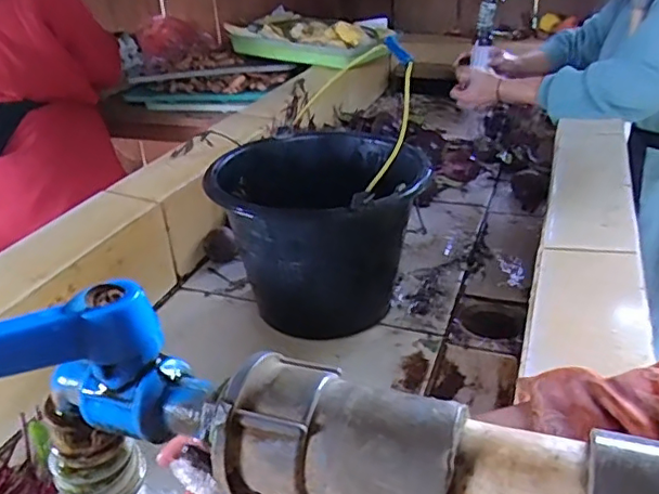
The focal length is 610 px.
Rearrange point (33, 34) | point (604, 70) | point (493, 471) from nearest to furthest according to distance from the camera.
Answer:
1. point (493, 471)
2. point (604, 70)
3. point (33, 34)

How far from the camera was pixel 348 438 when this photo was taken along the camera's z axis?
0.15 meters

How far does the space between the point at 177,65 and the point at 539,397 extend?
1554 mm

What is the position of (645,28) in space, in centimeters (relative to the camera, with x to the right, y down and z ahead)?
(55.3, -38.3, 107.5)

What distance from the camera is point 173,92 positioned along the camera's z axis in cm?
164.8

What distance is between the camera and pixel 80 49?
1.39 meters

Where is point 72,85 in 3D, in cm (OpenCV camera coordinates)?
(-62.2, -39.1, 144.7)

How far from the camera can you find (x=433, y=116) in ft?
5.47

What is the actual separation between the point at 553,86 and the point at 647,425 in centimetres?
87.9

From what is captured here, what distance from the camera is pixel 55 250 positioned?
0.71 metres

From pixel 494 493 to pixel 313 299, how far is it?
60.8 cm

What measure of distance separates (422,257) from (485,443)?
821 millimetres

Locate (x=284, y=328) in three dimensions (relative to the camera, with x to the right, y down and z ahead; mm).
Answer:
(-59, 107, 790)

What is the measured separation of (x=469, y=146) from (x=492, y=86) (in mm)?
145

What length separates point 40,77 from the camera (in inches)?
54.59

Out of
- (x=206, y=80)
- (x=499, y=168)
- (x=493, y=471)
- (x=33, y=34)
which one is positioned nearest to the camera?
(x=493, y=471)

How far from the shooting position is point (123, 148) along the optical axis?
93.92 inches

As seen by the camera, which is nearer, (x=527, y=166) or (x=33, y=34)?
(x=527, y=166)

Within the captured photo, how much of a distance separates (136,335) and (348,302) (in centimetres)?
59.7

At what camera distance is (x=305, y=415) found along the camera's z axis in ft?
0.51

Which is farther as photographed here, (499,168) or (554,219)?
(499,168)

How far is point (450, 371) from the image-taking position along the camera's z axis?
2.394 ft
